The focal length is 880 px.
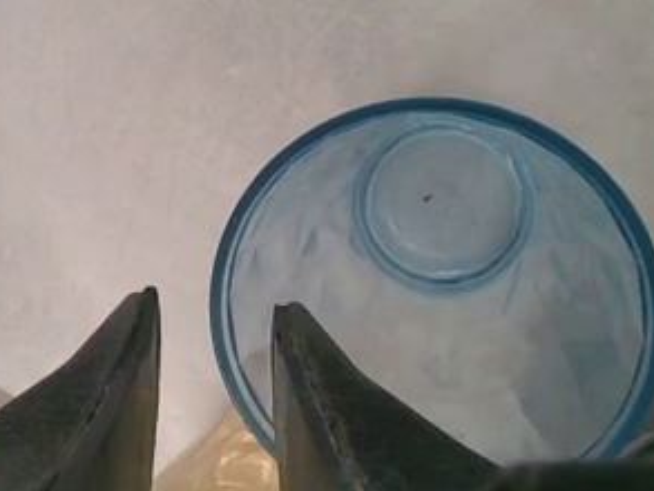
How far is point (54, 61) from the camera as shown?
31.0 centimetres

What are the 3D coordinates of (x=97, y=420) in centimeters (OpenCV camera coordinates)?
(-2.4, 1.8, 9.0)

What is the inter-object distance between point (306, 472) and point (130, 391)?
0.078 feet

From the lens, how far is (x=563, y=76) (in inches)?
11.32

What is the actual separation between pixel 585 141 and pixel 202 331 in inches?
5.84

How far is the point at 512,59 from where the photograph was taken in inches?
11.36

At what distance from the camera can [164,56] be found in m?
0.30

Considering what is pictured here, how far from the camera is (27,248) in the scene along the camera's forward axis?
12.90 inches

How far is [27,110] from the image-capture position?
1.036ft

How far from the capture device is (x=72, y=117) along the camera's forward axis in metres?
0.31

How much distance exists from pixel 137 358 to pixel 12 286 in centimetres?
24.1

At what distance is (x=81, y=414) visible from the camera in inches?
3.59

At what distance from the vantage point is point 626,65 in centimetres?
28.4

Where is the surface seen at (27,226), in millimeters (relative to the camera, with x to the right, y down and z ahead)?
(-114, -7, 326)

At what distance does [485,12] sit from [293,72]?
0.07m

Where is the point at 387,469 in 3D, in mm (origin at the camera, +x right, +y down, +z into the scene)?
(5, 20, 80)
